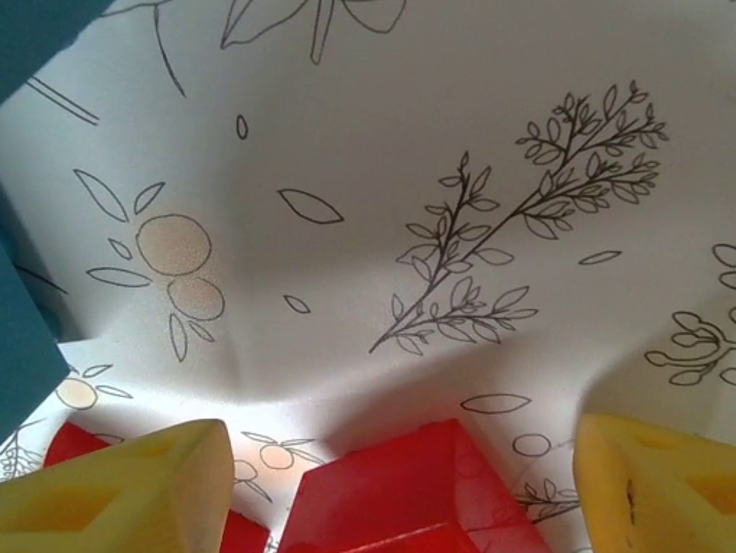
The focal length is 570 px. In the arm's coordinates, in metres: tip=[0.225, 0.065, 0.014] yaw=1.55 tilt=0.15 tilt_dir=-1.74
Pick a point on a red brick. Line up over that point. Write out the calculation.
Red brick: pixel (393, 514)
Spot straight below the gripper: (403, 442)
Offset right in the image: about 0.000 m
Offset up in the image: about -0.001 m
Image right, in the arm's axes = (cos(yaw), sin(yaw)) = (cos(1.55), sin(1.55)) = (0.021, 1.000)
Image up, in the arm's axes = (-sin(yaw), cos(yaw)) = (-1.000, 0.021)
Move = offset right * image right + offset up * image up = 0.000 * (0.021, 1.000) + (-0.001) * (-1.000, 0.021) = (0.001, 0.000) m
New position = tip + move = (0.225, 0.065) + (0.001, 0.000) = (0.226, 0.065) m
Length of the move = sqrt(0.001^2 + 0.000^2) = 0.001 m
Already lined up (within 0.02 m)? 0.001 < 0.02, so yes
